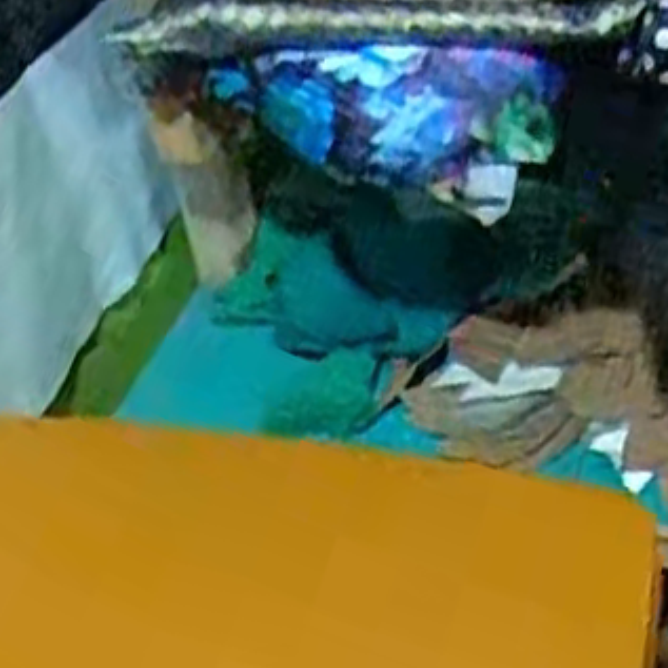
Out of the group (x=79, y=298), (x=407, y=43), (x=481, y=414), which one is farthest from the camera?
(x=79, y=298)

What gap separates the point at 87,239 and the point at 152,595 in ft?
1.040

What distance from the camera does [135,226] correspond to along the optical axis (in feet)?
3.605

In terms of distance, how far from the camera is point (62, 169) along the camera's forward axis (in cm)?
102.2

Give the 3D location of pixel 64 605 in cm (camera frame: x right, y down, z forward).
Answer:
(-16.6, 16.7, 86.6)

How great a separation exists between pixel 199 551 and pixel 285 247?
326mm

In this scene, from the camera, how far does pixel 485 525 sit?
0.805 metres

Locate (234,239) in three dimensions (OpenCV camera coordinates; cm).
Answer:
(-7.9, -7.6, 108.2)

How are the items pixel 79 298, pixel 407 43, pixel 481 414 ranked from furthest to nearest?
pixel 79 298 > pixel 481 414 > pixel 407 43

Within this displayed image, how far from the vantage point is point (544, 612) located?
822 mm

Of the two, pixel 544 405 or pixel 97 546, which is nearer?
pixel 97 546

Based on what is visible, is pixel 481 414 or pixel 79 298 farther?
pixel 79 298

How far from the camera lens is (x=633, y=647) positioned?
82.0 centimetres

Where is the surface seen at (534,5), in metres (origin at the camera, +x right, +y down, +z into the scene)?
(0.114, -0.188, 0.754)

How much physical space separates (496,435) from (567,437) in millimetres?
50

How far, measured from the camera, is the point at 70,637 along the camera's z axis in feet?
2.862

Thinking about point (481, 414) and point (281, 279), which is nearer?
point (481, 414)

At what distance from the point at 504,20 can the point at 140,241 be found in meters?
0.439

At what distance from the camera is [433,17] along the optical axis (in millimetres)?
779

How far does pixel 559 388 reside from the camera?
970mm

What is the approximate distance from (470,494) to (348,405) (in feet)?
0.662

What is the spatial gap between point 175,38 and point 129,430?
0.801ft

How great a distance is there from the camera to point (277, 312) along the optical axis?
1.080 m
